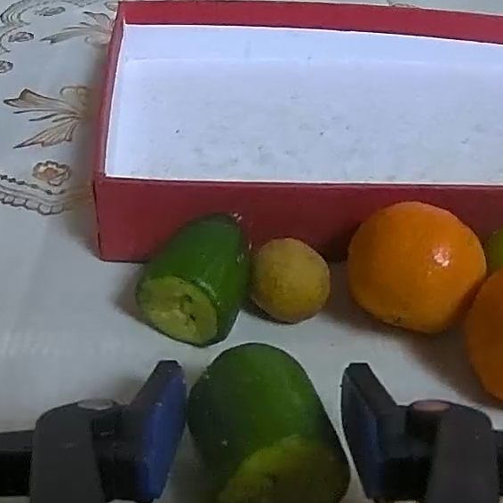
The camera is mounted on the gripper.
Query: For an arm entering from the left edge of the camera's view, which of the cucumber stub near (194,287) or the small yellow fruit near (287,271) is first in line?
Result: the cucumber stub
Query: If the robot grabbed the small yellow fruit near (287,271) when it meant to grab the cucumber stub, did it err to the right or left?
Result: right
